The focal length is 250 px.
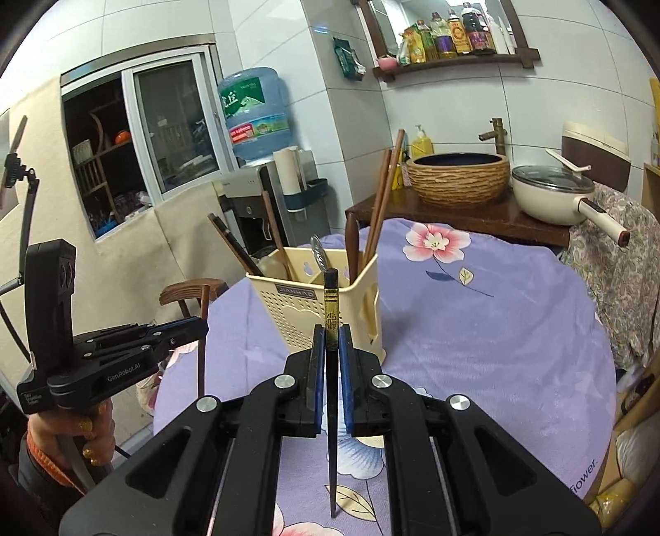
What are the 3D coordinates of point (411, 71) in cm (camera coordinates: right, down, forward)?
(36.3, -86.4, 83.8)

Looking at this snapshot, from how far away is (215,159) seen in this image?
1070 millimetres

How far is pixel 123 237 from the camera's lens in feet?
2.55

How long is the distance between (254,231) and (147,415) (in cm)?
115.2

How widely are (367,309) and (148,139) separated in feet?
3.78

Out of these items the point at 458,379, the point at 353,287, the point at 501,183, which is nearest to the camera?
the point at 353,287

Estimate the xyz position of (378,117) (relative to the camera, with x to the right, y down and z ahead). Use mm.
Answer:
(229, -698, 1033)

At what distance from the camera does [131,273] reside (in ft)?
2.69

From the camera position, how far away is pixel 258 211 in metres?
0.97

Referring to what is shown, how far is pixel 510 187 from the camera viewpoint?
78.5 centimetres

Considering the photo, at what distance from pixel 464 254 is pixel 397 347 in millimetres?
276

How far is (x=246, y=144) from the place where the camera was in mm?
880

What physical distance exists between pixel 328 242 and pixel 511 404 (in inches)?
21.85

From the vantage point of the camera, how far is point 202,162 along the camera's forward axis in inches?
40.98

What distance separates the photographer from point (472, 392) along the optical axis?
23.3cm

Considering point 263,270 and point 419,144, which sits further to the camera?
point 419,144

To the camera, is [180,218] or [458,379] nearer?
[458,379]
